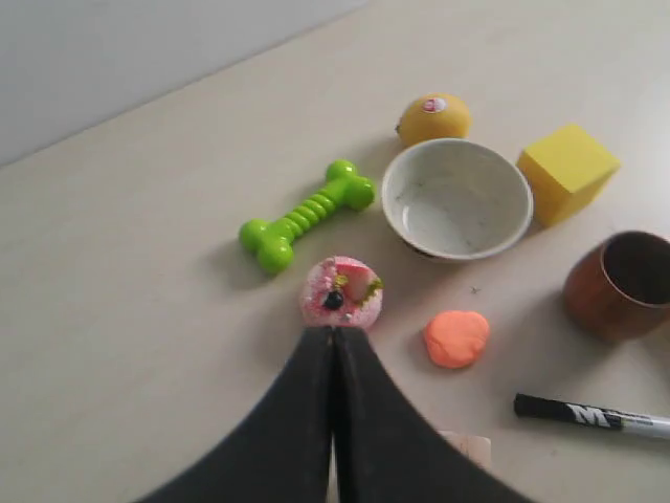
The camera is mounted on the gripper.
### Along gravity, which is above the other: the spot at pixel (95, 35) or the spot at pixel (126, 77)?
the spot at pixel (95, 35)

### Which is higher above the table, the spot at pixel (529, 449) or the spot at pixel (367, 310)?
the spot at pixel (367, 310)

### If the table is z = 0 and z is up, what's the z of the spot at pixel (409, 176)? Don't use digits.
twenty-nine millimetres

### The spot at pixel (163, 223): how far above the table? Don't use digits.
zero millimetres

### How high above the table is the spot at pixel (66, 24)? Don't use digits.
one hundred eighteen millimetres

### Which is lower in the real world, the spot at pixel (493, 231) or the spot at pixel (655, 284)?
the spot at pixel (493, 231)

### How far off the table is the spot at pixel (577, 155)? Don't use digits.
fifty-nine millimetres

